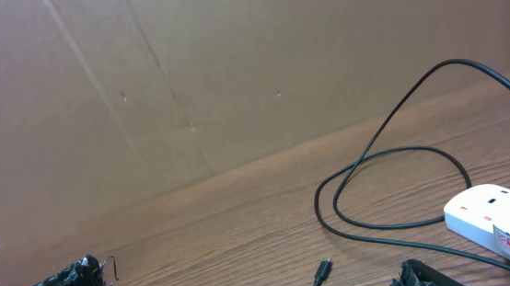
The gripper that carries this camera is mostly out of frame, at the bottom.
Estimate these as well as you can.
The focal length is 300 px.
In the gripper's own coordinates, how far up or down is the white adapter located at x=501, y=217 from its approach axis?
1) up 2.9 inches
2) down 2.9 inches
2) down 2.9 inches
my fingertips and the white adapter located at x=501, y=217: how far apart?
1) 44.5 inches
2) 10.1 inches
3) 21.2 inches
2) 10.1 inches
